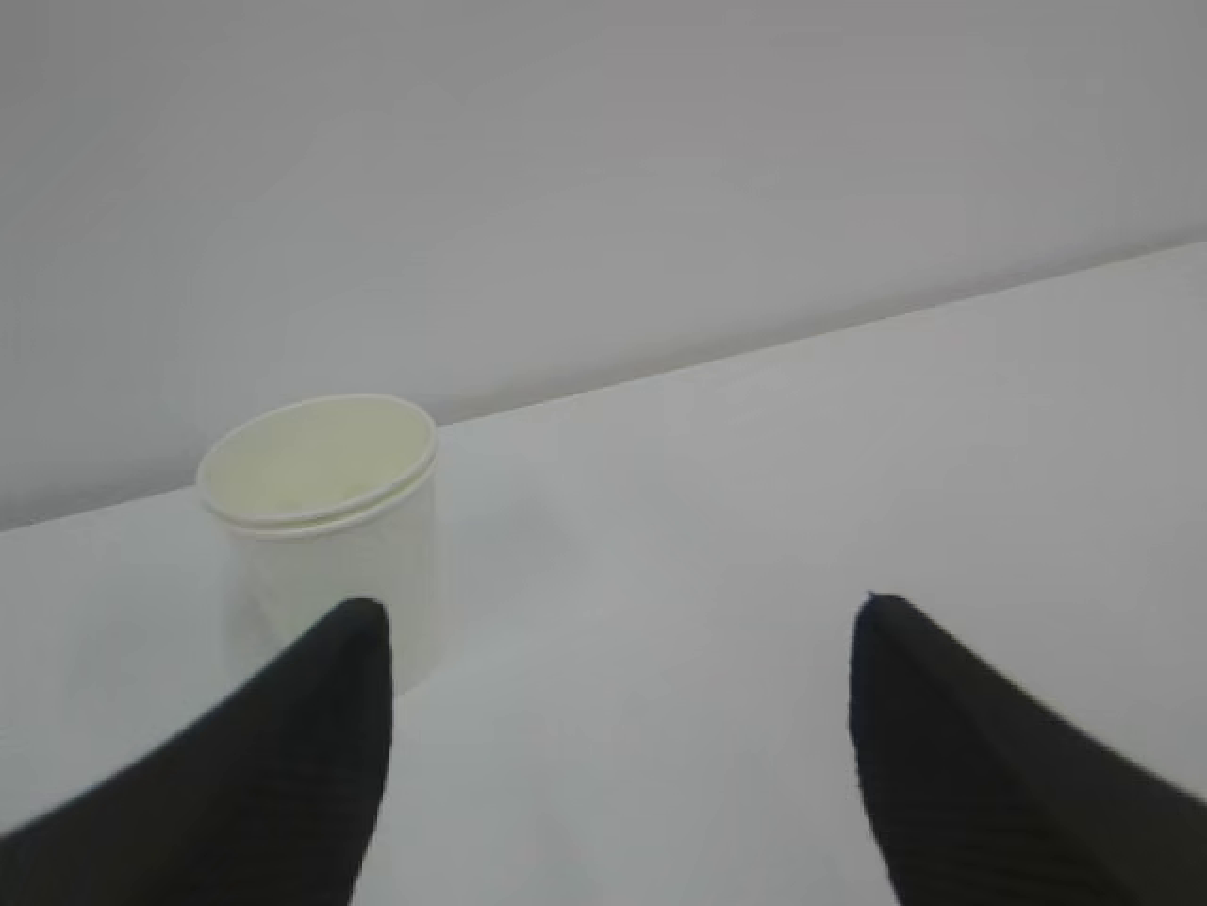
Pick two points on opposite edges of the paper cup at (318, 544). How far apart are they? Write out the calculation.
Actual size ≈ 5.6 cm
Endpoints: (232, 546), (434, 542)
Size in pixels = √((434 − 232)² + (546 − 542)²) = 202 px
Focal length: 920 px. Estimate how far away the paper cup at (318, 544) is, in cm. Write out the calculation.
Depth = focal length × actual size ÷ size in pixels = 920 × 5.6 ÷ 202 = 25.5 cm
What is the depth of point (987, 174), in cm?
52.0
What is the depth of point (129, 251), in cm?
37.9
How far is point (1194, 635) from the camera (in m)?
0.301
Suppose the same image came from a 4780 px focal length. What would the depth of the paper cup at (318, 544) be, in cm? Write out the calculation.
Depth = focal length × actual size ÷ size in pixels = 4780 × 5.6 ÷ 202 = 132.5 cm
